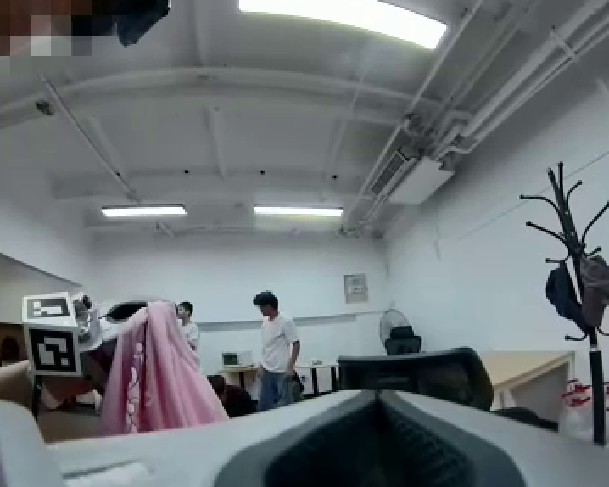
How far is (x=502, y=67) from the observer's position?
173.3cm

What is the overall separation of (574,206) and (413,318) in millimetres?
3120

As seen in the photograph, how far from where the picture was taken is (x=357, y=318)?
4.759m

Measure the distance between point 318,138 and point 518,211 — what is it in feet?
8.154

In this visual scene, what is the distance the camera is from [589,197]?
117.2 centimetres

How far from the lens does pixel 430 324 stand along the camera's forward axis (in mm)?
3414

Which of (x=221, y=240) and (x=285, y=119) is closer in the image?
(x=285, y=119)

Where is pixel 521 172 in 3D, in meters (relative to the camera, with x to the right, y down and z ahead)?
(2.038, -0.751, 1.864)

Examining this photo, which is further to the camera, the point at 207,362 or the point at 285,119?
the point at 207,362

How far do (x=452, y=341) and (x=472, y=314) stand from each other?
597 mm

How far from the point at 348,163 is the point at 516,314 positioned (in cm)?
292.2

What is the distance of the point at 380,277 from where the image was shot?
5032 millimetres

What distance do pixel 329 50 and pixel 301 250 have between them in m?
3.448

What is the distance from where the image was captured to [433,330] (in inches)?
130.92

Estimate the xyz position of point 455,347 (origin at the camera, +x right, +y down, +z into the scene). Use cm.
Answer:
(192.2, 137.0, 277.8)

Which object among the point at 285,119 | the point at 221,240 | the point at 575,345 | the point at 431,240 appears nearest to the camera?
the point at 575,345

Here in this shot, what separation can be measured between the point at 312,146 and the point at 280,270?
2.372 meters

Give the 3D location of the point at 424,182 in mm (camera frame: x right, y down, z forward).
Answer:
(1473, -797, 2929)

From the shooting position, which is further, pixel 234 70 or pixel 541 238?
pixel 234 70

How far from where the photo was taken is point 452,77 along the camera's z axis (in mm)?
2142

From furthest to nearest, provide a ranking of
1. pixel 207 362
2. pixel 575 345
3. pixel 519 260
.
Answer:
1. pixel 207 362
2. pixel 519 260
3. pixel 575 345

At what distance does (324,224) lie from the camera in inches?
188.46

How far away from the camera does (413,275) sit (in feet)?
13.115
